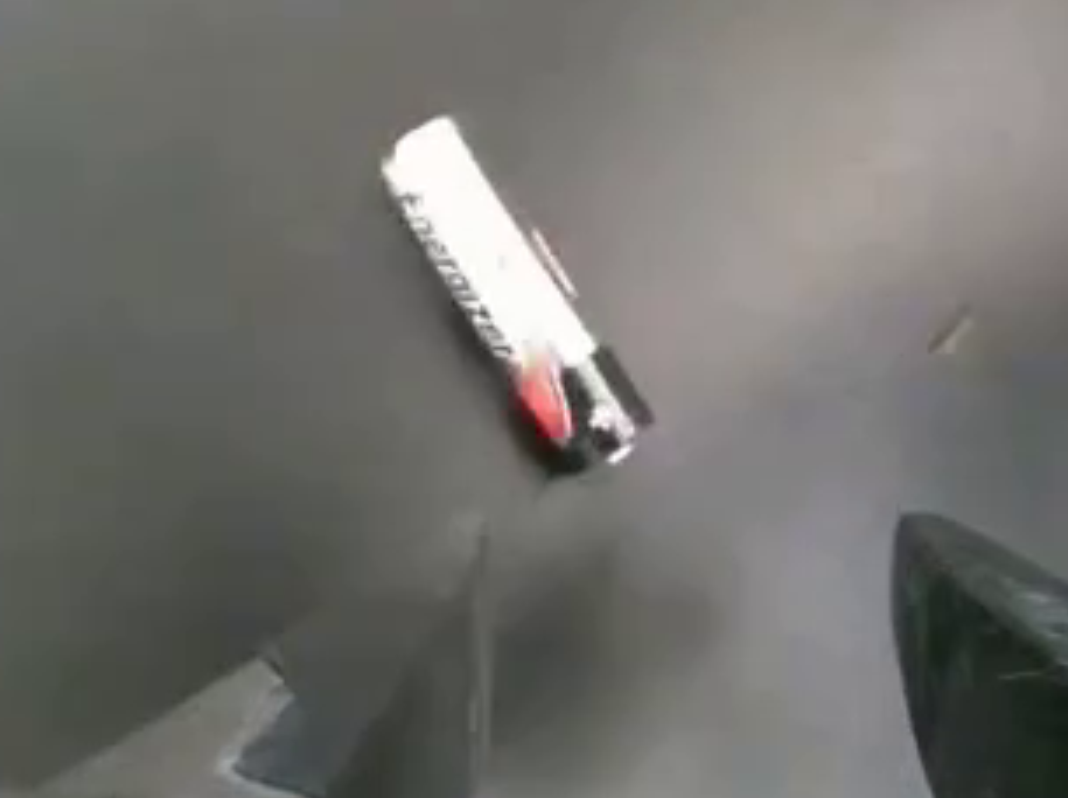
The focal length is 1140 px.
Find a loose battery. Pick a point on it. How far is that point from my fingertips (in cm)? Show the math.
Where the fingertips would meet: pixel (683, 569), depth ~ 10.9 cm
Loose battery: pixel (512, 344), depth ~ 15.7 cm
Forward = object depth - fingertip depth = 15.7 - 10.9 = 4.8 cm
Right of the fingertips ~ -1.9 cm
Down from the fingertips ~ -2.3 cm
Distance = sqrt(forward**2 + right**2 + down**2) = sqrt(4.8**2 + (-1.9)**2 + (-2.3)**2) = 5.7 cm
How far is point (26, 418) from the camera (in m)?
0.152
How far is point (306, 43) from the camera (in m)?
0.170
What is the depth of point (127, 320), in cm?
15.7
